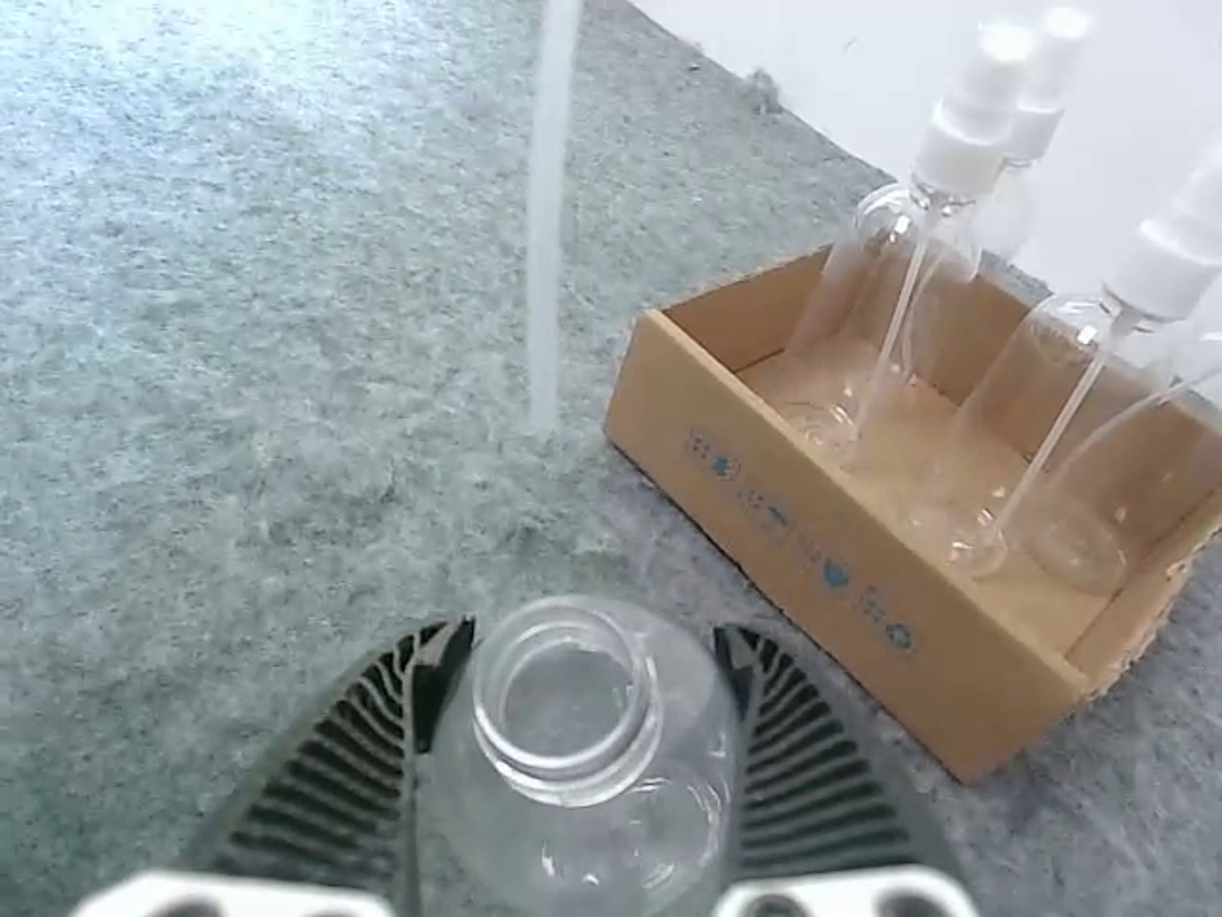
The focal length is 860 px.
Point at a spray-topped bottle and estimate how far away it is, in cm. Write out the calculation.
Position in the image: (1173, 262)
Opposite edges: (1035, 309), (1135, 400)
Span in the image = sqrt((1135 - 1035)^2 + (400 - 309)^2) = 135 px
Physical span: about 3.7 cm
Distance = focal length * physical span / span in the image = 860 * 3.7 / 135 = 23.6 cm
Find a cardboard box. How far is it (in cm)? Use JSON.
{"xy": [978, 663], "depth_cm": 21.4}
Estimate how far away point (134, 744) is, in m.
0.192
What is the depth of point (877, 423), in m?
0.343
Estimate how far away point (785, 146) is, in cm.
52.0
